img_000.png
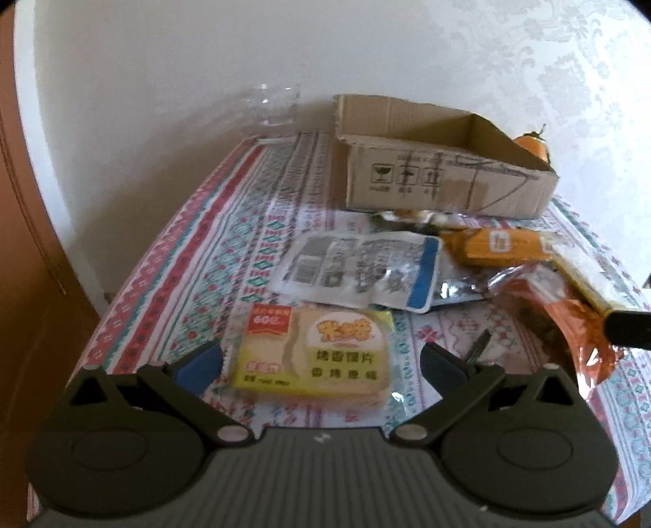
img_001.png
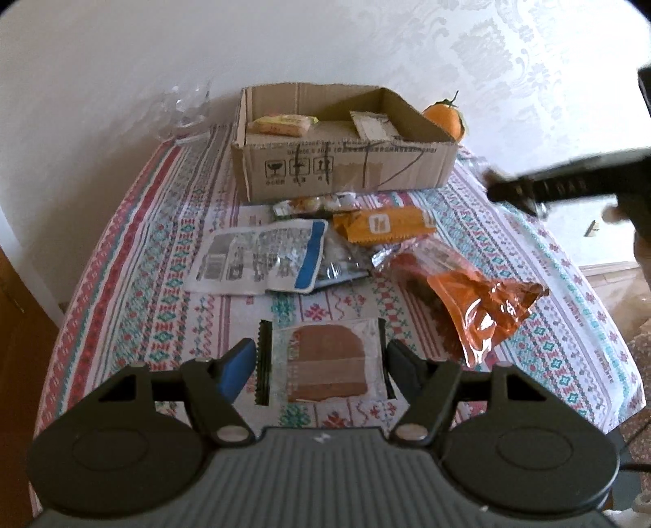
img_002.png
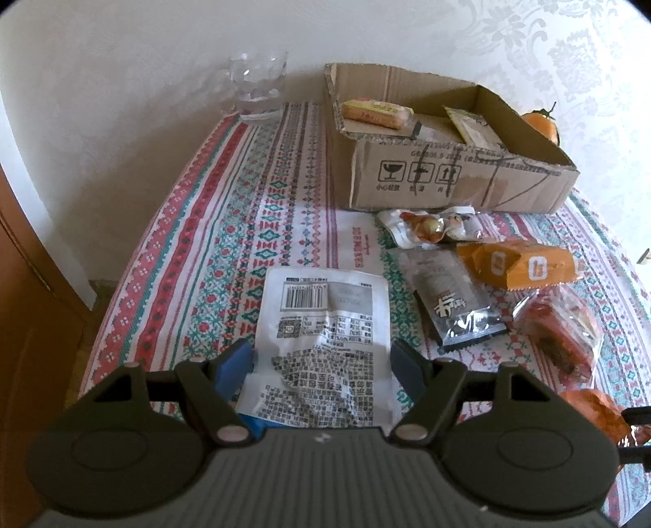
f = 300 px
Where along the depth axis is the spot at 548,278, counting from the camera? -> about 153 mm
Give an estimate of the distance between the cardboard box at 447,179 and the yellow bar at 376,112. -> about 161 mm
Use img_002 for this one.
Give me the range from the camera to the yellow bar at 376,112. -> about 326 mm
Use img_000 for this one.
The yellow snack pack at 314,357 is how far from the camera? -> about 147 mm
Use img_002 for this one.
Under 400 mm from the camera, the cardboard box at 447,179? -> yes
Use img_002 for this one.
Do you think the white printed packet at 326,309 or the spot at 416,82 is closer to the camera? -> the white printed packet at 326,309
